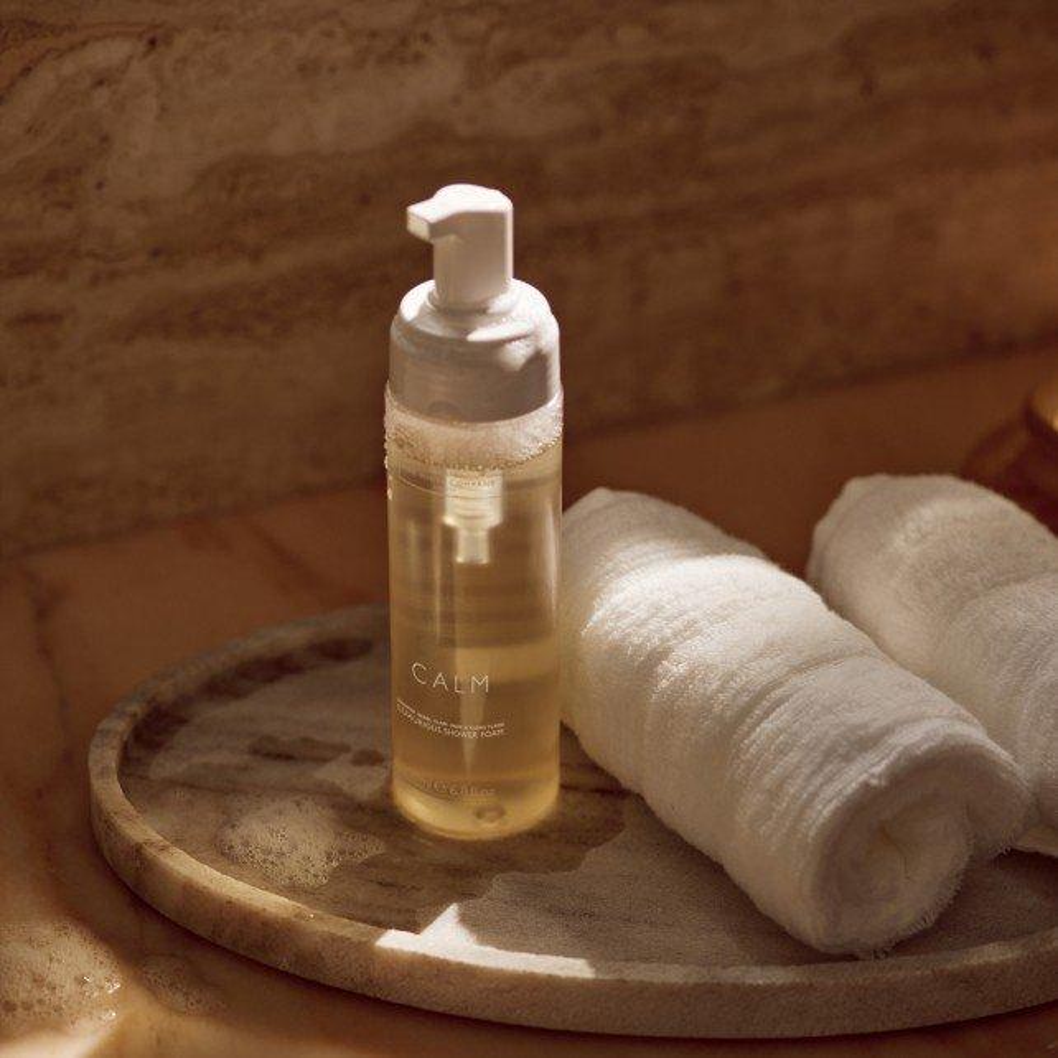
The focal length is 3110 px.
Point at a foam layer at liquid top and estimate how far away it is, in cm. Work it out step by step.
Location: (472, 437)
Opposite edges: (386, 439), (561, 435)
Span in the image = sqrt((561 - 386)^2 + (439 - 435)^2) = 175 px
Actual span ≈ 5.0 cm
Distance = focal length * actual span / span in the image = 3110 * 5.0 / 175 = 88.9 cm
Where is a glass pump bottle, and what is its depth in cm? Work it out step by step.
Location: (475, 526)
Opposite edges: (470, 185), (475, 837)
Span in the image = sqrt((475 - 470)^2 + (837 - 185)^2) = 652 px
Actual span ≈ 18.9 cm
Distance = focal length * actual span / span in the image = 3110 * 18.9 / 652 = 90.2 cm
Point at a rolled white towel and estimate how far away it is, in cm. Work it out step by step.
Location: (772, 727)
Opposite edges: (564, 539), (953, 892)
Span in the image = sqrt((953 - 564)^2 + (892 - 539)^2) = 525 px
Actual span ≈ 15.0 cm
Distance = focal length * actual span / span in the image = 3110 * 15.0 / 525 = 88.9 cm
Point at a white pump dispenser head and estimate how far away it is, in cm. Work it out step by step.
Location: (472, 318)
Opposite edges: (460, 183), (480, 421)
Span in the image = sqrt((480 - 460)^2 + (421 - 183)^2) = 239 px
Actual span ≈ 6.6 cm
Distance = focal length * actual span / span in the image = 3110 * 6.6 / 239 = 85.9 cm
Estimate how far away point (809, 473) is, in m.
1.158
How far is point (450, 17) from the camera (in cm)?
104.6
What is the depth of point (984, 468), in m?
1.095
